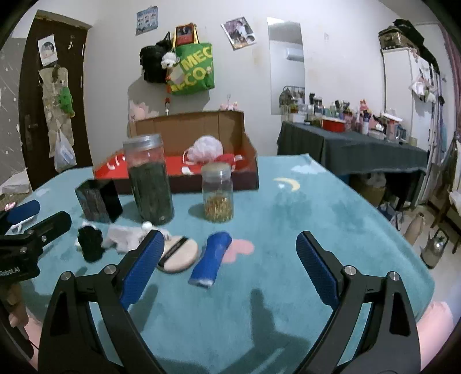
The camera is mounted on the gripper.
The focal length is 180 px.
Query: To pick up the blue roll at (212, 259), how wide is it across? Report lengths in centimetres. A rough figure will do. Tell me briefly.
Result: The blue roll at (212, 259) has a width of 2cm.
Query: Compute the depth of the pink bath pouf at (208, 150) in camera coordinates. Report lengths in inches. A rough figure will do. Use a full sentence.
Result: The estimated depth of the pink bath pouf at (208, 150) from the camera is 18in.
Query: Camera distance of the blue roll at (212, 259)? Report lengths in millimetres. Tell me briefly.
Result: The blue roll at (212, 259) is at a depth of 168mm.
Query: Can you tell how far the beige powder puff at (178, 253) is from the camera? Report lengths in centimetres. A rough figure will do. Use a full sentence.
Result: In this image, the depth of the beige powder puff at (178, 253) is roughly 18cm.
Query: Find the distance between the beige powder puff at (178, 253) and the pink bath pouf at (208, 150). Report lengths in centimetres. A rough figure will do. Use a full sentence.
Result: A string stretched from the beige powder puff at (178, 253) to the pink bath pouf at (208, 150) would measure 32cm.
